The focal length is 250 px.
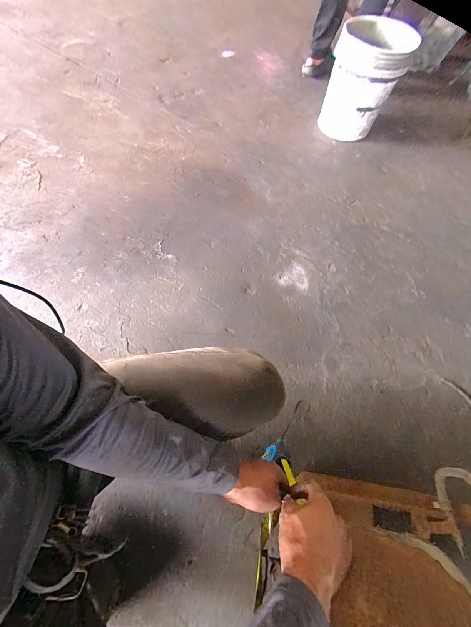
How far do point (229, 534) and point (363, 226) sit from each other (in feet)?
3.49

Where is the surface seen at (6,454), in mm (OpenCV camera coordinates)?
(-196, 121, 211)

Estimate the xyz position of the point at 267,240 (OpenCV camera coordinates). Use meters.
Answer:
(0.117, -0.266, 0.896)

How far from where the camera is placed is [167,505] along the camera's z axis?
22.22 inches

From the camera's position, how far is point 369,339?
76.9 centimetres

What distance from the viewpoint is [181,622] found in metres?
0.49

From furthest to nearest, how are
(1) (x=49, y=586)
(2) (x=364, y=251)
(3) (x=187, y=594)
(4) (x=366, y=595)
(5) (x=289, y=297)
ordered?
(2) (x=364, y=251)
(5) (x=289, y=297)
(3) (x=187, y=594)
(4) (x=366, y=595)
(1) (x=49, y=586)

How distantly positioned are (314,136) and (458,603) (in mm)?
1552

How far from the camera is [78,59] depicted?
136.7 cm

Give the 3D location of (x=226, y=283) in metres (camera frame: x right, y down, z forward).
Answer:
(-0.029, -0.099, 0.815)

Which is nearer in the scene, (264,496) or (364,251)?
(264,496)

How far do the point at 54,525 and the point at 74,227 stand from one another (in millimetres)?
884

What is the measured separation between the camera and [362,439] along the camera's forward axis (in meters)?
0.66

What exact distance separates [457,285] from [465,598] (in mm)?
884

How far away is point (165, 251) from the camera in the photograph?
2.810 ft

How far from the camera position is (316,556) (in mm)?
270

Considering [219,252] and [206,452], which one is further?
[219,252]

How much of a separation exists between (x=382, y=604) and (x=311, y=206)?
1.06m

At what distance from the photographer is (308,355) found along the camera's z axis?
737mm

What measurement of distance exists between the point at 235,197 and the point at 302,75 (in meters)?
1.06

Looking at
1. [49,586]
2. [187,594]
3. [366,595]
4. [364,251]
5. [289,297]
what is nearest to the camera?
[49,586]

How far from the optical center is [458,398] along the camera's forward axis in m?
0.71

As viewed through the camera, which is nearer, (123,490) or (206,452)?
(206,452)
